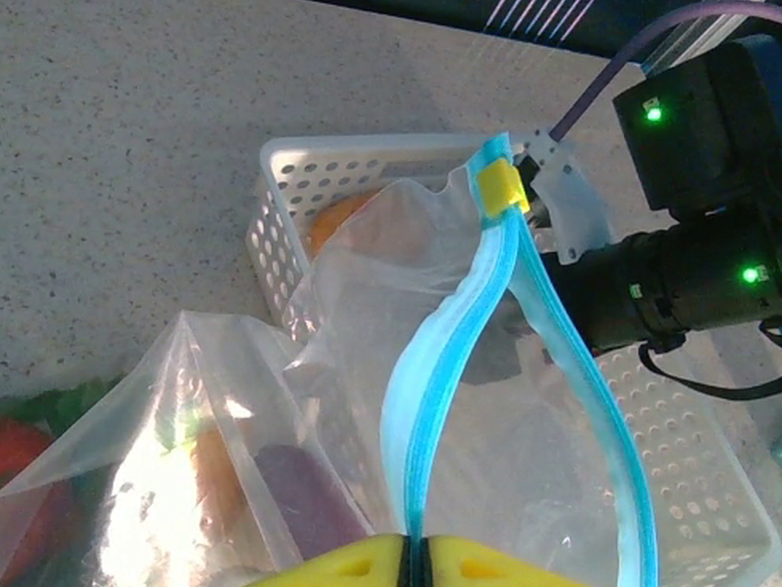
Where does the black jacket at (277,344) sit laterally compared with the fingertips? No black jacket in view
